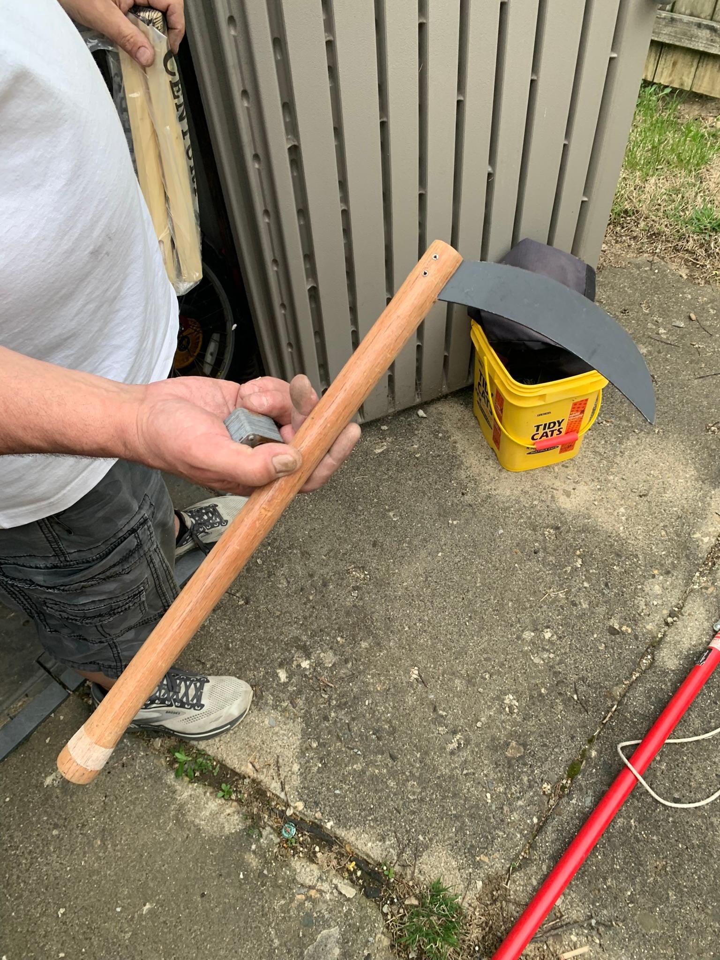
Q1. Tell me the distance from the viewpoint to the gray running shoe at (190, 706). (in feet) Leave out the unit.
A1. 4.1

Q2. I need to know which of the point at (74, 476) and the yellow plastic bucket at (532, 411) is farther from the camera.
A2. yellow plastic bucket at (532, 411)

Q3. What's the distance between the gray running shoe at (190, 706) and the yellow plastic bucket at (532, 411) in feet? Leave out the unit.
A3. 2.5

Q4. Distance, the point at (404, 667) to the point at (335, 320) in feet? Leave out the unit.
A4. 2.1

Q5. Report the point-to-point distance between the point at (74, 476) and the point at (441, 598). (in feet) Leave out the unit.
A5. 2.4

Q6. So how far away from us is the point at (335, 320) in this picture in feet? Leave out the unit.
A6. 5.0

